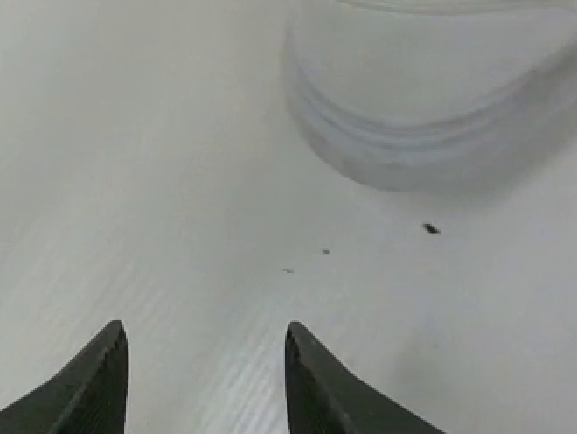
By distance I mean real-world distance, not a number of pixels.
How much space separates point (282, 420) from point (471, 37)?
126 millimetres

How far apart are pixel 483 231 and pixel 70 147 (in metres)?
0.152

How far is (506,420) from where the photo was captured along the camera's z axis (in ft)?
0.659

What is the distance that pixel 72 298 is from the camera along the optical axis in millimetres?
241

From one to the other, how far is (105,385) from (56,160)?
0.167 meters

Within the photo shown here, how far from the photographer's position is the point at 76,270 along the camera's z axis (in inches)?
9.59

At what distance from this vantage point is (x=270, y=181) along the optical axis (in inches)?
9.31

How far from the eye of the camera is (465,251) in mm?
216

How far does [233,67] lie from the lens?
0.252 m

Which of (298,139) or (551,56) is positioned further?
(298,139)

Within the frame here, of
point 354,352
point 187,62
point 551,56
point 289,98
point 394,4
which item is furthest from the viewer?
point 187,62

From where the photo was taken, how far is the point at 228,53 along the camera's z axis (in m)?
0.254

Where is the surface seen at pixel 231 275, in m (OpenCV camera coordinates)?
(-0.020, 0.020, 0.230)

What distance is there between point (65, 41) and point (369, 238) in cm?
14.8

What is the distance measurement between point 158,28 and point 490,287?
15.4 cm

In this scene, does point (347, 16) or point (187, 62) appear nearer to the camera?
point (347, 16)

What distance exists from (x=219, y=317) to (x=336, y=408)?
134mm

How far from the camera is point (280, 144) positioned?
0.239 metres

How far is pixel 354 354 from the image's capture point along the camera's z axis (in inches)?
8.46

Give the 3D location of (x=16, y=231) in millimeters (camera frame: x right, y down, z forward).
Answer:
(-105, 6, 254)

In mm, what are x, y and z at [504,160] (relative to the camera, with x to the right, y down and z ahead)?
(66, -17, 222)

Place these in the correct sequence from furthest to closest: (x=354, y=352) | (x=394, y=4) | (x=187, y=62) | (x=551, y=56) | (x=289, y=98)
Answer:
1. (x=187, y=62)
2. (x=289, y=98)
3. (x=354, y=352)
4. (x=551, y=56)
5. (x=394, y=4)
